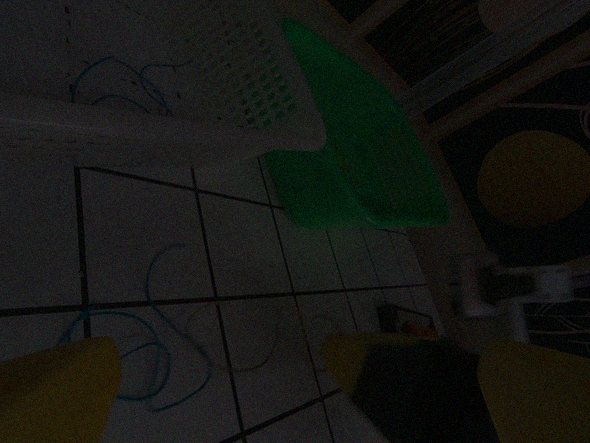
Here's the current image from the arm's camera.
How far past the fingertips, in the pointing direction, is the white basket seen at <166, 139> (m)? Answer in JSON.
{"estimate_m": 0.113}
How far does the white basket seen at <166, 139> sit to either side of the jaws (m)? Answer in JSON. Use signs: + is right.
{"right_m": -0.066}
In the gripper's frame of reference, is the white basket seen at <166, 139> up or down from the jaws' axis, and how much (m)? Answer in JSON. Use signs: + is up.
{"up_m": 0.029}
